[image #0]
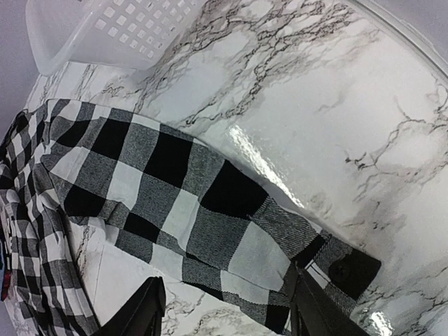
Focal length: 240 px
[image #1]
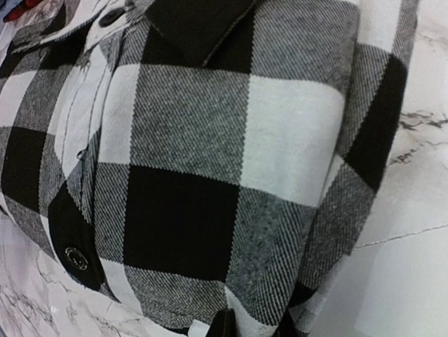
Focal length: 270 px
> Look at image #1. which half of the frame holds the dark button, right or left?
left
